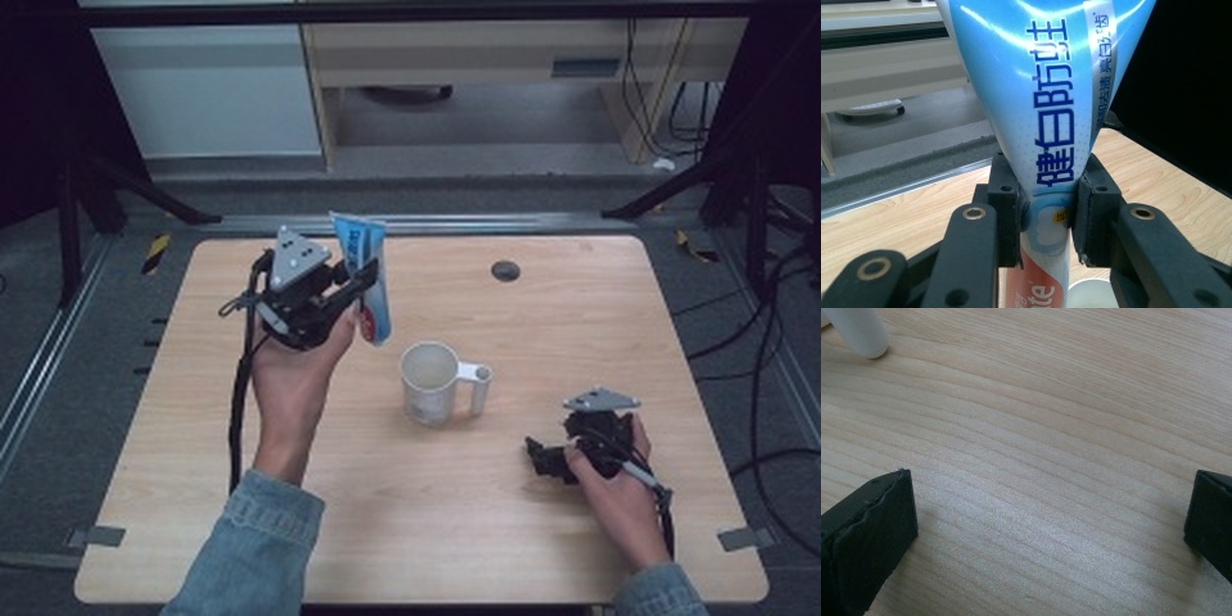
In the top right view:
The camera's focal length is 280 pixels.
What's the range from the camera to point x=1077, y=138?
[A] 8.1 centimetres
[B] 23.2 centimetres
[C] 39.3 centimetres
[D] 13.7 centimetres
A
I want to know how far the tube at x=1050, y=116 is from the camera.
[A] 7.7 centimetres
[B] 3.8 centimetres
A
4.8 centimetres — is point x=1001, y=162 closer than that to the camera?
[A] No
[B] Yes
A
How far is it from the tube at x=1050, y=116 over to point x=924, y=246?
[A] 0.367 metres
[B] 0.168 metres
A
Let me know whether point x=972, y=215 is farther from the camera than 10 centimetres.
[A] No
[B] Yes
A
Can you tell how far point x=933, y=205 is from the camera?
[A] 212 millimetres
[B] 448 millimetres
B
